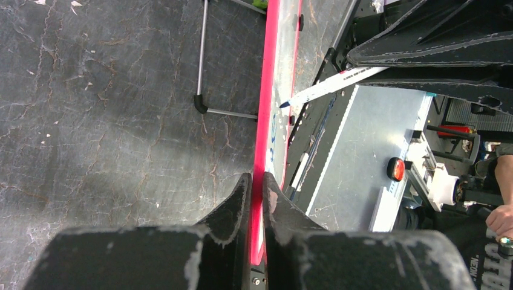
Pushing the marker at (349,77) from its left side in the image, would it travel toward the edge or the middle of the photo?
the edge
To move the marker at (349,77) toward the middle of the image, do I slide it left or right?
left
